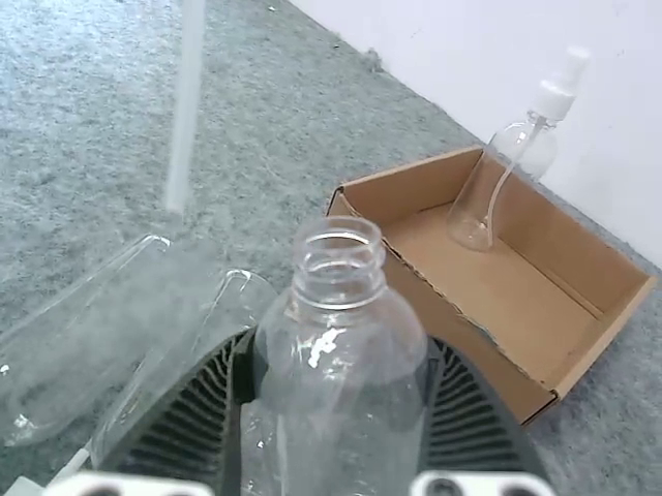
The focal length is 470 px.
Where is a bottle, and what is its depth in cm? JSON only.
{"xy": [522, 147], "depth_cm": 30.4}
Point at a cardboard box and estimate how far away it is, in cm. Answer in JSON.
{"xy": [532, 309], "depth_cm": 32.5}
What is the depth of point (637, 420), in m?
0.283
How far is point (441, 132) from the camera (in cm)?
49.0
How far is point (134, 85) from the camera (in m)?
0.381
